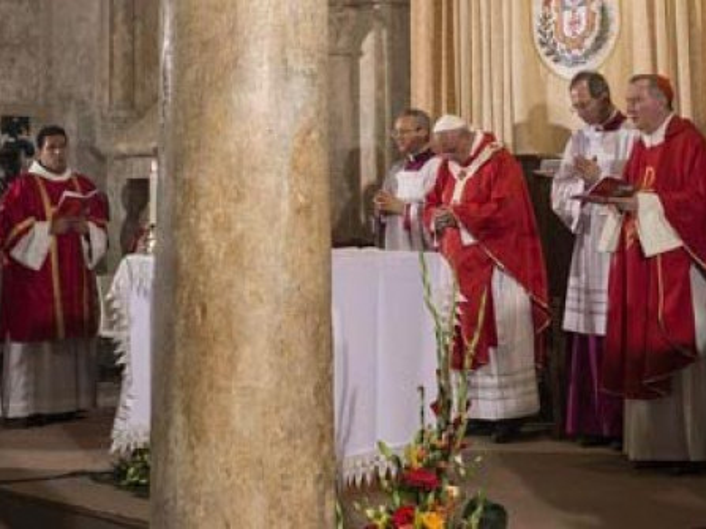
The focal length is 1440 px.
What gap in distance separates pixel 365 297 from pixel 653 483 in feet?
5.78

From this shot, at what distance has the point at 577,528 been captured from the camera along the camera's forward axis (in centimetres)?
554

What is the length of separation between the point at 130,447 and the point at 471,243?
8.47 ft

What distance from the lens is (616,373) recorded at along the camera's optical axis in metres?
7.15

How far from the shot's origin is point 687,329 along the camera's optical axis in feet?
22.7

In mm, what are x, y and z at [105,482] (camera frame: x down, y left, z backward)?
(978, 1112, -6413)

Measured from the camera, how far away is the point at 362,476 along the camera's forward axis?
229 inches

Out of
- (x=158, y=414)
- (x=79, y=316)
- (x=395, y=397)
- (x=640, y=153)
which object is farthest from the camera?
(x=79, y=316)

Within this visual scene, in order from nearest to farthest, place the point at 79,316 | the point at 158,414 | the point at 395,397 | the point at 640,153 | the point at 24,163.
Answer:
1. the point at 158,414
2. the point at 395,397
3. the point at 640,153
4. the point at 79,316
5. the point at 24,163

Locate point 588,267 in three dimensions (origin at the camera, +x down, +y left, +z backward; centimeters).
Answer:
(2, -121, -752)

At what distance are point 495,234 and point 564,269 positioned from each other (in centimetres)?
103

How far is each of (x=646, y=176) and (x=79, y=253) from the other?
11.7 ft

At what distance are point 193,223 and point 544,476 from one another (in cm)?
371

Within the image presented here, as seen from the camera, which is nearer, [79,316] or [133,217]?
[79,316]

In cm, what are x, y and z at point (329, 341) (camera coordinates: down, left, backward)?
(19, 6, -356)

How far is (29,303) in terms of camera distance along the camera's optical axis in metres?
8.58

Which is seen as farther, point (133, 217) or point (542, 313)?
point (133, 217)

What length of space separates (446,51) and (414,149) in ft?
5.33

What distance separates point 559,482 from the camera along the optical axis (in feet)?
21.5

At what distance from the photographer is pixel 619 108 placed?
8.91m

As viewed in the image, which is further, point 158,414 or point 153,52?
point 153,52

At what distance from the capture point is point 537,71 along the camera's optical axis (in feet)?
31.2

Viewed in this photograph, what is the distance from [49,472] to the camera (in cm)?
676
